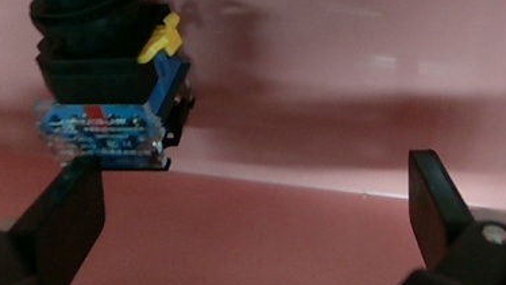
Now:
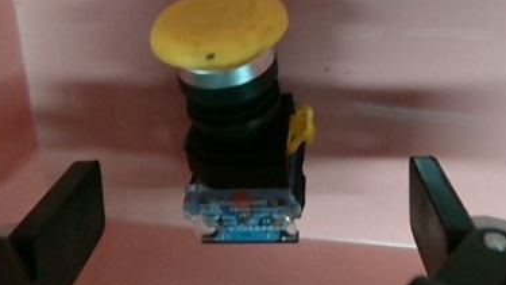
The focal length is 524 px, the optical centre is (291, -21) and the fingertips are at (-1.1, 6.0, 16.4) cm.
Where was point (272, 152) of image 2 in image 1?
[123, 60]
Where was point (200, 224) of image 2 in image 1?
[56, 147]
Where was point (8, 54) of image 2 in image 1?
out of view
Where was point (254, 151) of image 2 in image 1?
[102, 58]
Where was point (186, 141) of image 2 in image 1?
[38, 50]
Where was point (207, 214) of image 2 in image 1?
[61, 134]
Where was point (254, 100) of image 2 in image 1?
out of view
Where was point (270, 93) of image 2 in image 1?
out of view
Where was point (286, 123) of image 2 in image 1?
[148, 31]
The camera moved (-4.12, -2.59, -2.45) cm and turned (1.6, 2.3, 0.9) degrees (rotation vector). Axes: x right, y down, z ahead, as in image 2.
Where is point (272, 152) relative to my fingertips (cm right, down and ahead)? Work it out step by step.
Same point in image 1: (123, 60)
Lens distortion: small
Without the rotation = (123, 60) rotated by (-1.6, -2.3, -0.9) degrees = (100, 79)
Parallax in x = 100 - 272 = -172 px
Pixels from centre = 100 - 291 = -191 px
Depth = (focal length * move right - pixels from centre * move ahead) / parallax = (524 * (-4.12) - (-191) * (-2.45)) / (-172) = (-2158.88 - 467.95) / (-172) = -2626.83 / (-172) = 15.3 cm
Right of the camera = (x - centre x) * depth / focal length = (272 - 291) * 15.3 / 524 = -0.6 cm
Down from the camera = (y - centre y) * depth / focal length = (152 - (-21)) * 15.3 / 524 = 5.1 cm
Offset = (right, down, depth) - fingertips = (-0.6, 5.1, 15.3) - (-1.1, 6.0, 16.4) = (0.5, -0.9, -1.1) cm
Between the fingers? yes
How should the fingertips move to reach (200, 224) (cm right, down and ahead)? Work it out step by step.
Same point in image 1: (56, 147)
Lens distortion: small
Without the rotation = (56, 147) rotated by (-1.6, -2.3, -0.9) degrees = (31, 171)
Parallax in x = 31 - 200 = -169 px
Pixels from centre = 31 - 291 = -260 px
Depth = (focal length * move right - pixels from centre * move ahead) / parallax = (524 * (-4.12) - (-260) * (-2.45)) / (-169) = (-2158.88 - 637) / (-169) = -2795.88 / (-169) = 16.5 cm
Right of the camera = (x - centre x) * depth / focal length = (200 - 291) * 16.5 / 524 = -2.9 cm
Down from the camera = (y - centre y) * depth / focal length = (224 - (-21)) * 16.5 / 524 = 7.7 cm
Offset = (right, down, depth) - fingertips = (-2.9, 7.7, 16.5) - (-1.1, 6.0, 16.4) = (-1.8, 1.7, 0.1) cm
Between the fingers? no
